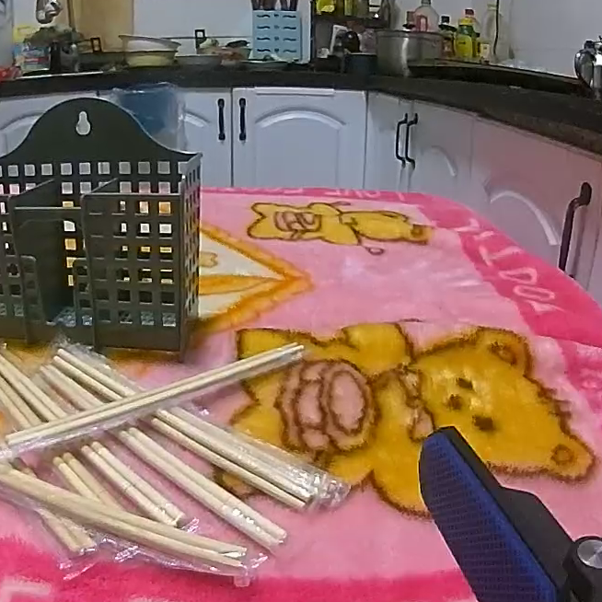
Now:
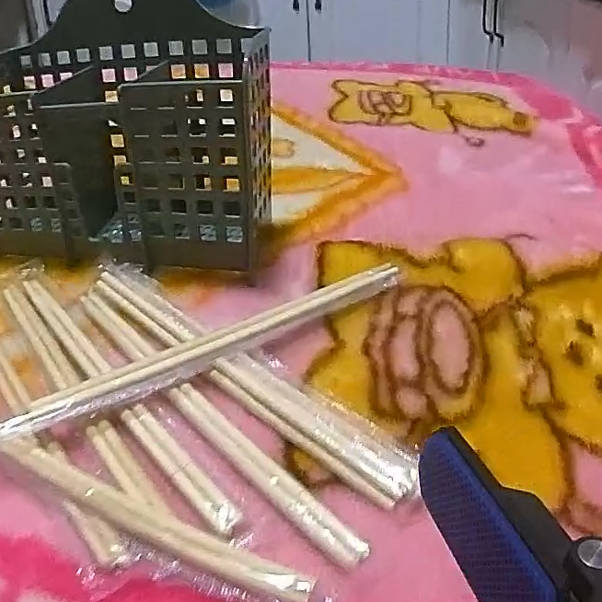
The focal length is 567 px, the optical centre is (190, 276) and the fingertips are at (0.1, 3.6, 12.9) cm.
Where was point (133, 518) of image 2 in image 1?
[98, 515]
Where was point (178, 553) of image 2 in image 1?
[137, 538]
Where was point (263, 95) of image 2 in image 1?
[194, 211]
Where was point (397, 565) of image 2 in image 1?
[310, 547]
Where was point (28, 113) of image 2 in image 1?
[1, 213]
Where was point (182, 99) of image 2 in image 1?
[130, 208]
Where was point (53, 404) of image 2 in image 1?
[26, 436]
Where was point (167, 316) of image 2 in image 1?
[115, 380]
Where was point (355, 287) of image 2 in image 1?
[269, 359]
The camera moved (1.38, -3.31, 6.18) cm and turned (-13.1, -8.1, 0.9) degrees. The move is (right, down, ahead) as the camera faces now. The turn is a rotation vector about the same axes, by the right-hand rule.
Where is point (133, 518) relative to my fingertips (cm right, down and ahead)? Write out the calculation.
In image 1: (98, 515)
Lens distortion: noticeable, but triangulation still works here
Corrected for the turn = (98, 515) rotated by (13.1, 8.1, -0.9) degrees = (185, 372)
Disparity in y = 372 - 518 = -146 px
Pixels from centre = 372 - 276 = 96 px
Depth = (focal length * move down - pixels from centre * move ahead) / disparity = (567 * (-3.31) - 96 * 6.18) / (-146) = (-1876.77 - 593.28) / (-146) = -2470.05 / (-146) = 16.9 cm
Right of the camera: about -1.8 cm
Down from the camera: about 7.8 cm
Offset = (right, down, depth) - fingertips = (-1.8, 7.8, 16.9) - (0.1, 3.6, 12.9) = (-1.9, 4.2, 4.0) cm
Would closing now pinch that exact spot? no
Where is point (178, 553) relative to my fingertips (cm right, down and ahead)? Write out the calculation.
In image 1: (137, 538)
Lens distortion: noticeable, but triangulation still works here
Corrected for the turn = (137, 538) rotated by (13.1, 8.1, -0.9) degrees = (221, 393)
Disparity in y = 393 - 553 = -160 px
Pixels from centre = 393 - 276 = 117 px
Depth = (focal length * move down - pixels from centre * move ahead) / disparity = (567 * (-3.31) - 117 * 6.18) / (-160) = (-1876.77 - 723.06) / (-160) = -2599.83 / (-160) = 16.2 cm
Right of the camera: about -0.4 cm
Down from the camera: about 8.7 cm
Offset = (right, down, depth) - fingertips = (-0.4, 8.7, 16.2) - (0.1, 3.6, 12.9) = (-0.5, 5.1, 3.3) cm
Would closing now pinch that exact spot? no
